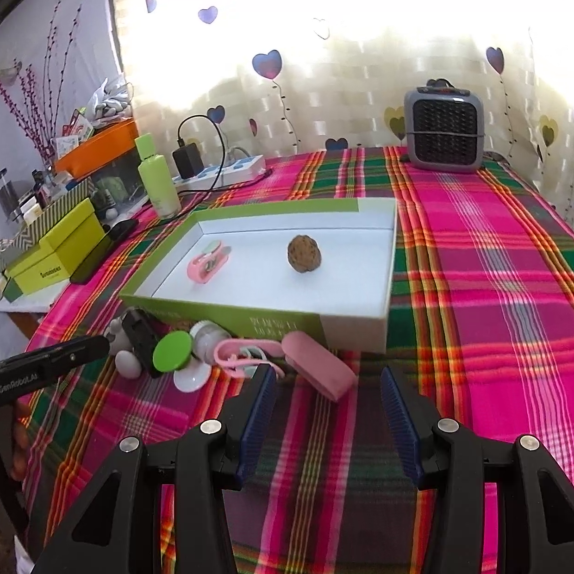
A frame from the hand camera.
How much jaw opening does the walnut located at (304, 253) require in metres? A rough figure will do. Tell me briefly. About 0.03 meters.
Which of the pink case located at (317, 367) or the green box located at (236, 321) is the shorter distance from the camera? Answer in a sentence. The pink case sits closer.
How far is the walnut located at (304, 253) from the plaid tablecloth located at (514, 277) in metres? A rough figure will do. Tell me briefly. Around 0.18 meters, point to point.
